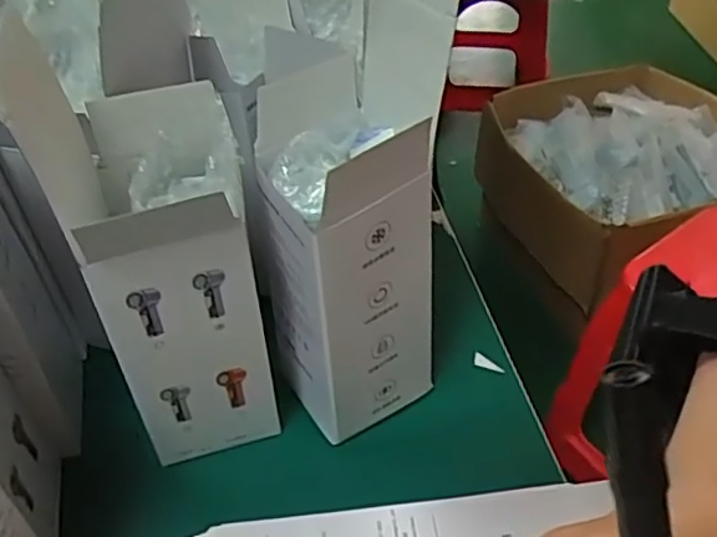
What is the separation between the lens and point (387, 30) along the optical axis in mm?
338

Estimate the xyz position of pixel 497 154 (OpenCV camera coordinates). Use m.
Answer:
(0.295, -0.242, 1.511)

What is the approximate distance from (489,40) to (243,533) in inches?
81.74

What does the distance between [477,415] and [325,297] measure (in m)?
0.156

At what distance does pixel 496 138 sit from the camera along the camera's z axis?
1489 millimetres

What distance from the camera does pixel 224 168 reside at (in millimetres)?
311

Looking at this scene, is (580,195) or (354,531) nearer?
(354,531)

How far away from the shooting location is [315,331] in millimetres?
362

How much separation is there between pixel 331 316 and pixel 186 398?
0.309 feet

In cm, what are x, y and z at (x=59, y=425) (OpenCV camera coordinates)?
(-16.5, 8.7, 39.1)

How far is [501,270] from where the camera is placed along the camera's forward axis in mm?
1589

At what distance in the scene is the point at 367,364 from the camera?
0.387 meters

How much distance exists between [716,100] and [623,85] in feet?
0.627

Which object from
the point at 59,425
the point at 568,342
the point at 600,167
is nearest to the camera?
the point at 59,425

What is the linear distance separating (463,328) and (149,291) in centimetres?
22.7

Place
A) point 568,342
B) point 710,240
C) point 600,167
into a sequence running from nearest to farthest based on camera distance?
point 710,240 → point 600,167 → point 568,342

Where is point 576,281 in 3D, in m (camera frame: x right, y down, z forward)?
(0.393, 0.023, 1.276)

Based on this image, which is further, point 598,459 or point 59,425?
point 598,459

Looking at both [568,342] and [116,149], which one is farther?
[568,342]

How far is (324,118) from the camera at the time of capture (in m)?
0.366

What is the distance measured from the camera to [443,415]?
435 mm

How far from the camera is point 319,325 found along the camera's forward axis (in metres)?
0.353

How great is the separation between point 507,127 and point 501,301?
15.08 inches
